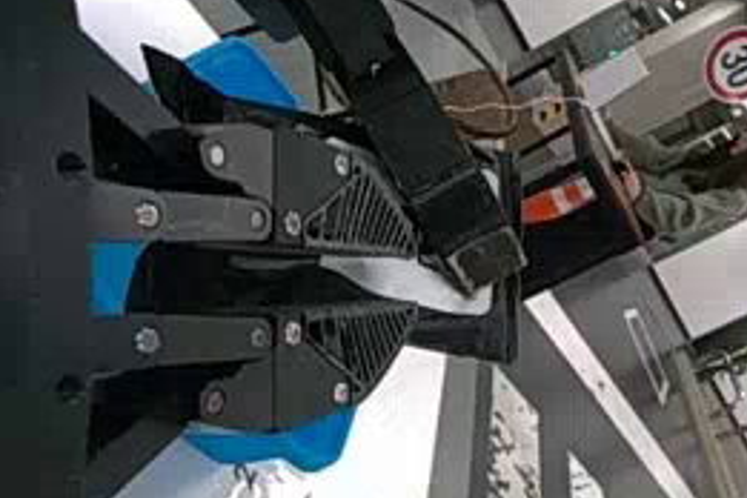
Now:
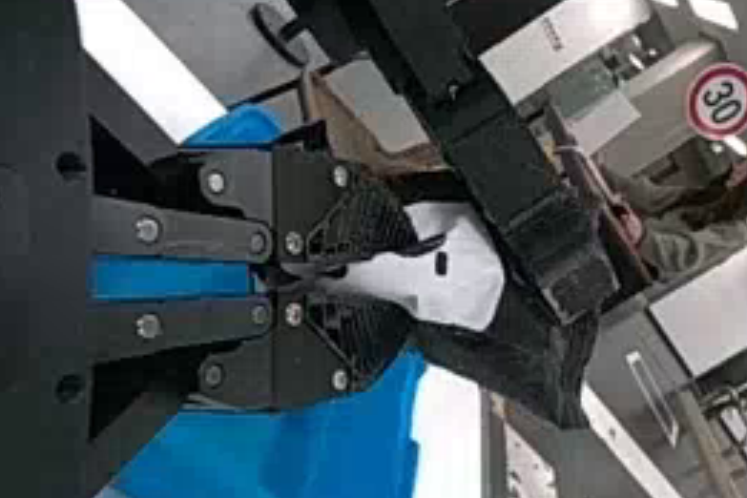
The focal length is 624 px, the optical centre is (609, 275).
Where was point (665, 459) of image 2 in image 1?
[652, 415]
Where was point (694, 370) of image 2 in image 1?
[691, 332]
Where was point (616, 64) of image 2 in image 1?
[644, 15]
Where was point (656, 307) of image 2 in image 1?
[660, 266]
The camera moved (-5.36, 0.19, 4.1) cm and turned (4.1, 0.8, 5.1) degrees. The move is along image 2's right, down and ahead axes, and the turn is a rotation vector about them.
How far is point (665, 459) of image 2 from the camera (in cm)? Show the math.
Match in image 1: (652, 415)
Lens distortion: small
Without the rotation = (652, 415) rotated by (-4.1, -0.8, -5.1) degrees = (658, 458)
Disparity in x = 658 - 665 = -7 px, too small to triangulate
Estimated depth ≈ 525.8 cm
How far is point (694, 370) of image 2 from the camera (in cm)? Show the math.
Match in image 1: (691, 332)
Lens distortion: small
Without the rotation = (691, 332) rotated by (-4.1, -0.8, -5.1) degrees = (690, 370)
Disparity in x = 690 - 694 = -4 px, too small to triangulate
Estimated depth ≈ 783.1 cm
